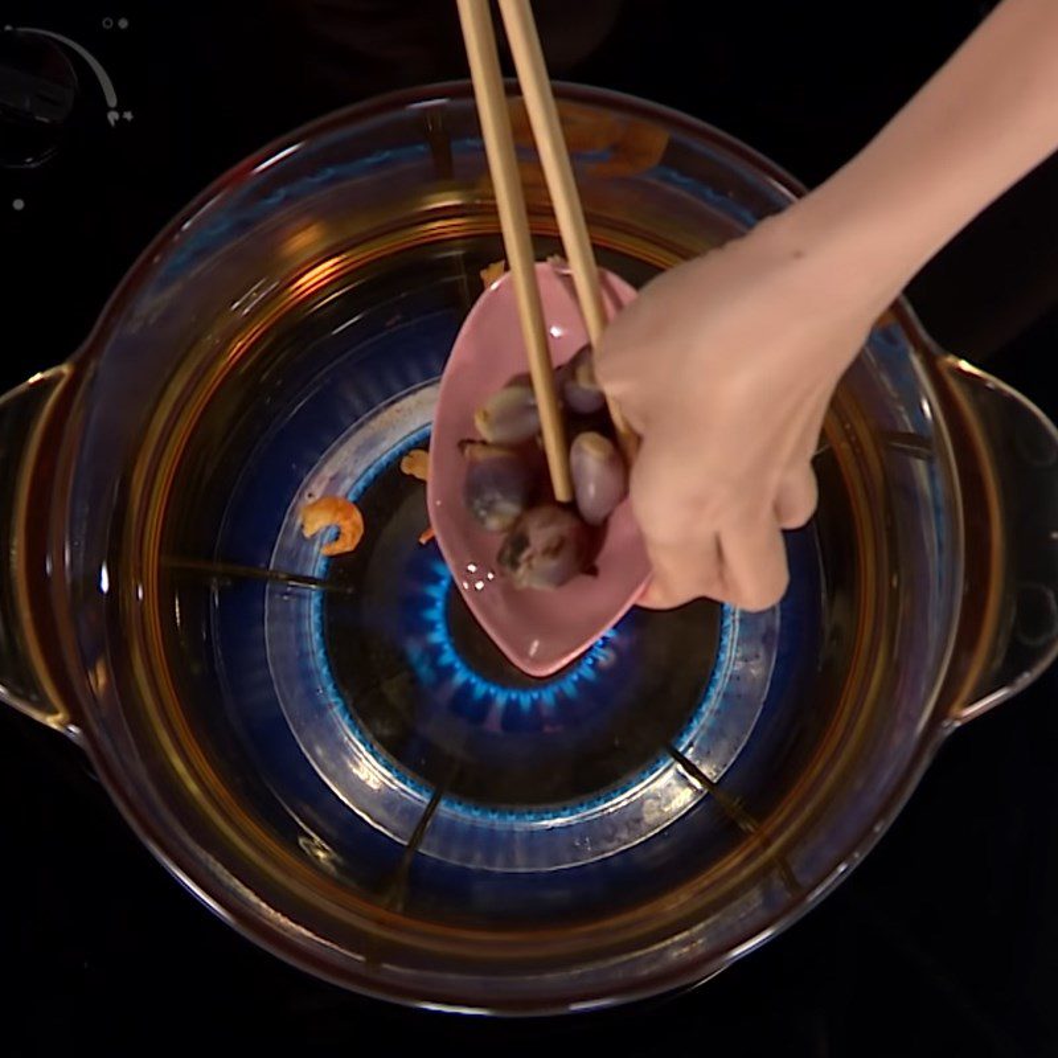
- d(the gas burner at pixel (483, 712), the pink ladle at pixel (475, 548)): 2.6 inches
- the pot interior observed depth: 20.3 inches
- the pink ladle camera distance: 18.3 inches
